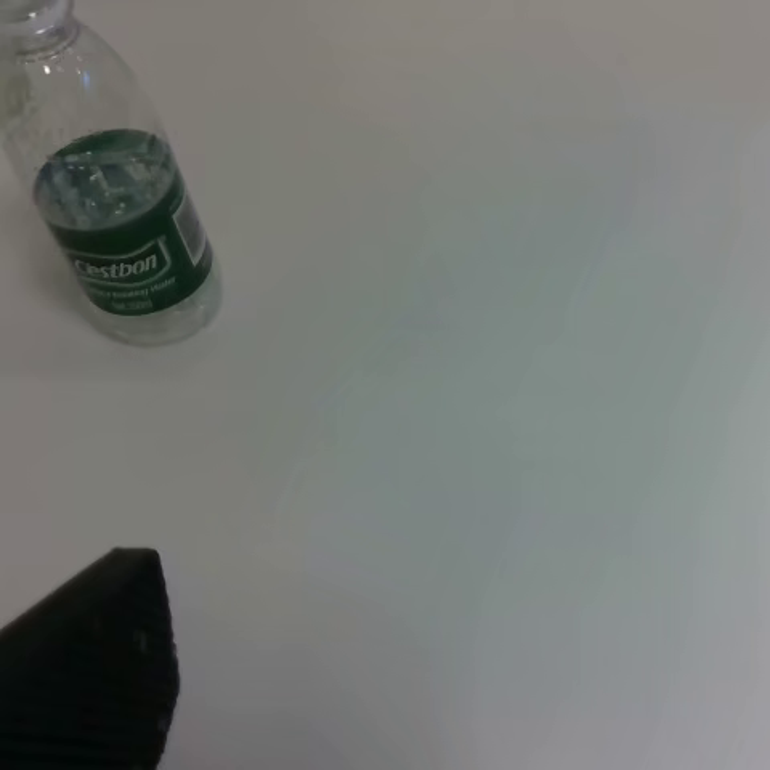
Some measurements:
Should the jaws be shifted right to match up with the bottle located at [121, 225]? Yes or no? no
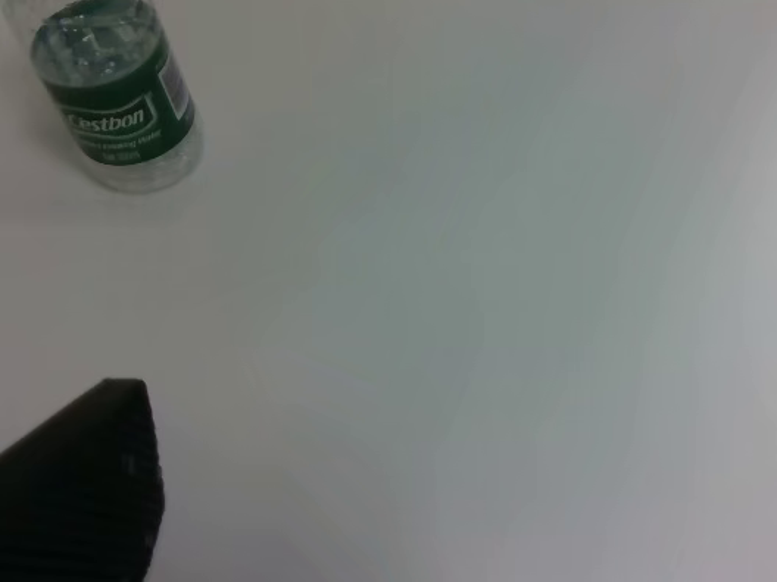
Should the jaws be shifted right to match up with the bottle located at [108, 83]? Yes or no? no
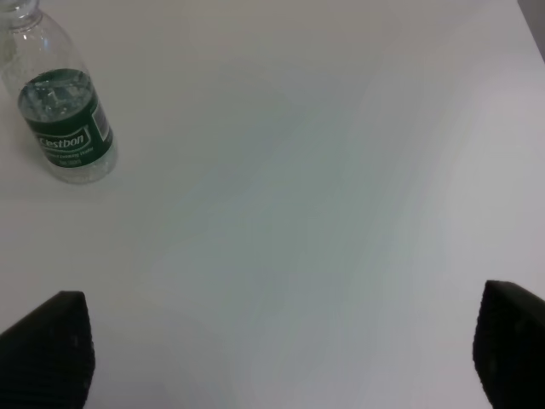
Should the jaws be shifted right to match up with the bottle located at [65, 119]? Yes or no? no
